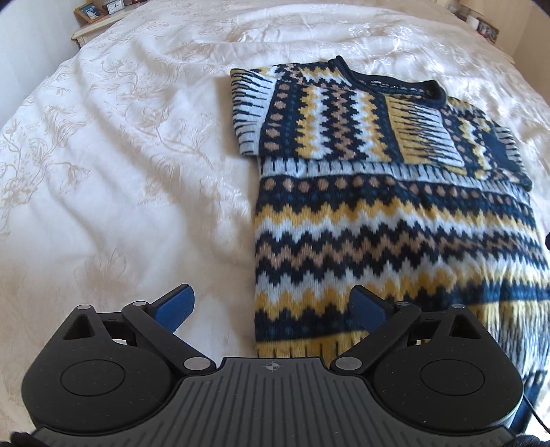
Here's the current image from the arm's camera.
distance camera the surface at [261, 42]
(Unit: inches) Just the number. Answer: 12.8
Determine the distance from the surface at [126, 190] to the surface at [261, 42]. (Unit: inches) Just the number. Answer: 11.9
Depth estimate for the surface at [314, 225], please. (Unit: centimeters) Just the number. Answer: 20.2
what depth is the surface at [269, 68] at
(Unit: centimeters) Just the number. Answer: 29.8
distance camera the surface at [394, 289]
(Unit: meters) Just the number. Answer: 0.177
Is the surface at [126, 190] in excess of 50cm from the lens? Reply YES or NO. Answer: NO
